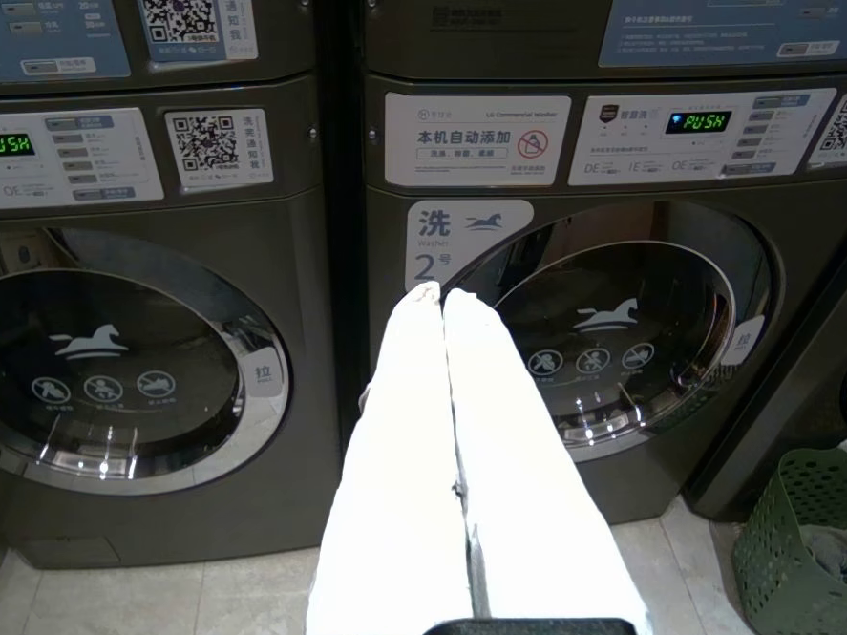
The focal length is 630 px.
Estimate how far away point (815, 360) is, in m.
1.028
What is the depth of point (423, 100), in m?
0.650
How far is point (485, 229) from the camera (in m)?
0.770
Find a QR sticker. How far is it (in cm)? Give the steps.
Location: (220, 139)
Opposite edges: (173, 151), (269, 143)
Size in pixels = sqrt((269 - 173)**2 + (151 - 143)**2) = 96 px
Physical size ~ 10.0 cm
Depth = focal length * physical size / size in pixels = 630 * 10.0 / 96 = 65.6 cm
